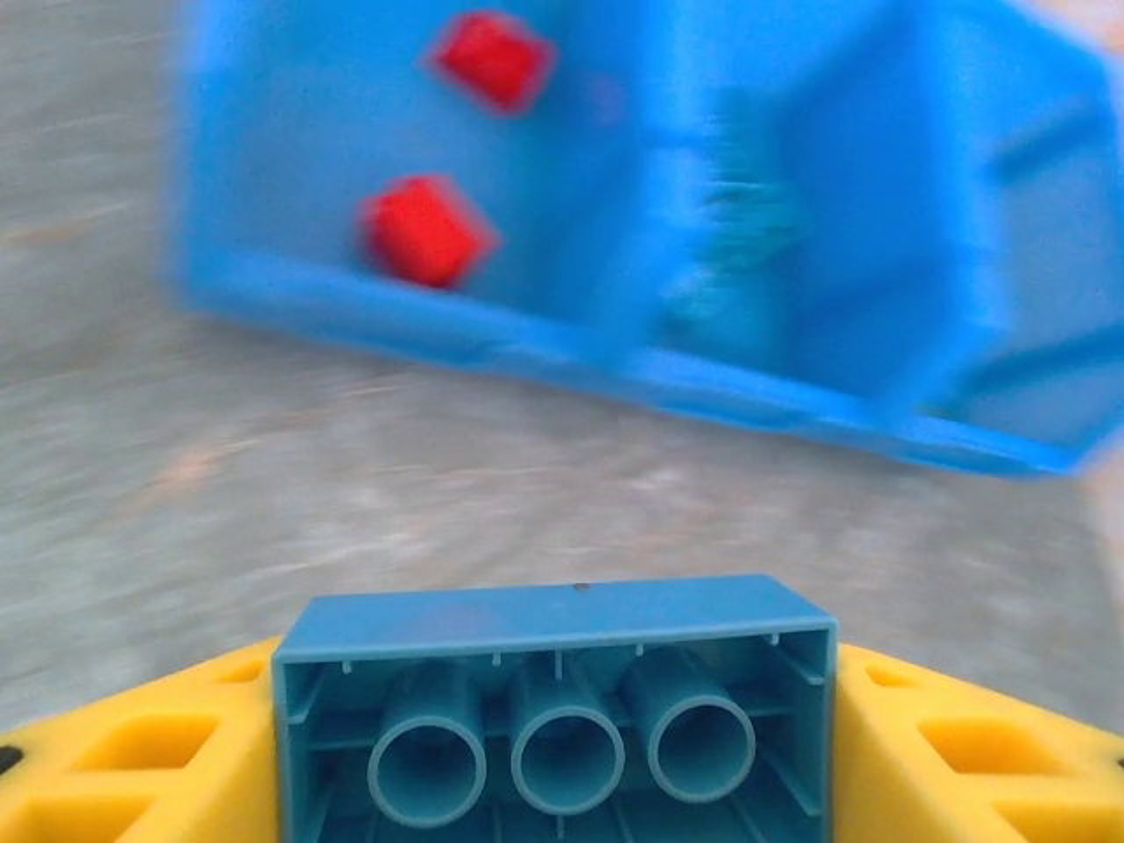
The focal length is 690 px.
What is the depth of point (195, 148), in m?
0.189
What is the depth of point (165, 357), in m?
0.258
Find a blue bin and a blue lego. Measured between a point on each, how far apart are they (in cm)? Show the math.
Blue bin: at (868, 324), depth ≈ 33.3 cm
Blue lego: at (615, 712), depth ≈ 8.5 cm
Difference in the image plane ≈ 16.7 cm
Depth difference = 33.3 − 8.5 = 24.8 cm
Straight-line distance = √(difference in the image plane² + depth difference²) = √(16.7² + 24.8²) = 29.9 cm
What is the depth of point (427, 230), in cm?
27.6
